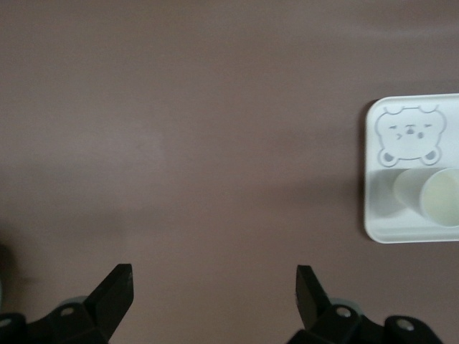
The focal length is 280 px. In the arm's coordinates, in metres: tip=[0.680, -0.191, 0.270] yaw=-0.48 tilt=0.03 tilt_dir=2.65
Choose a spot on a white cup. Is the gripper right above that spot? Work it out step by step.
White cup: pixel (427, 190)
Going straight down, the gripper lands at: (231, 199)
Gap right in the picture ≈ 0.245 m
Gap up in the picture ≈ 0.025 m
Picture right, in the arm's axes = (cos(yaw), sin(yaw)) = (cos(-0.48), sin(-0.48)) = (0.887, -0.462)
Picture up, in the arm's axes = (-sin(yaw), cos(yaw)) = (0.462, 0.887)
Move = gap right × picture right + gap up × picture up = 0.245 × (0.887, -0.462) + 0.025 × (0.462, 0.887) = (0.229, -0.091) m
Target = tip + move = (0.680, -0.191) + (0.229, -0.091) = (0.909, -0.282) m
Distance to move = √(0.229² + (-0.091)²) = 0.246 m
Lined up (within 0.02 m)? 0.246 ≥ 0.02, so no
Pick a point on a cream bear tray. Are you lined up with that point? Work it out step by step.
Cream bear tray: pixel (412, 130)
Going straight down, the gripper lands at: (231, 199)
Gap right in the picture ≈ 0.273 m
Gap up in the picture ≈ 0.102 m
Picture right, in the arm's axes = (cos(yaw), sin(yaw)) = (cos(-0.48), sin(-0.48)) = (0.887, -0.462)
Picture up, in the arm's axes = (-sin(yaw), cos(yaw)) = (0.462, 0.887)
Move = gap right × picture right + gap up × picture up = 0.273 × (0.887, -0.462) + 0.102 × (0.462, 0.887) = (0.289, -0.036) m
Target = tip + move = (0.680, -0.191) + (0.289, -0.036) = (0.969, -0.227) m
Distance to move = √(0.289² + (-0.036)²) = 0.291 m
Lined up (within 0.02 m)? 0.291 ≥ 0.02, so no
